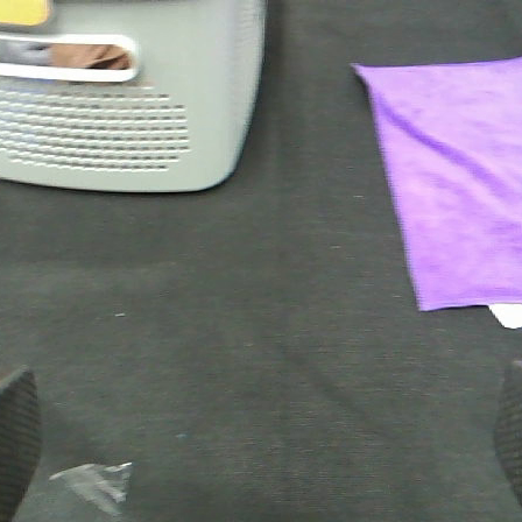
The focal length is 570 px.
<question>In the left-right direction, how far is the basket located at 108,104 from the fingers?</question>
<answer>Left 11.3 centimeters.</answer>
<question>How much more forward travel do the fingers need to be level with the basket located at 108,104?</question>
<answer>33.4 centimeters.</answer>
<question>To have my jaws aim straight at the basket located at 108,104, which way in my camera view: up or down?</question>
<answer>Up.</answer>
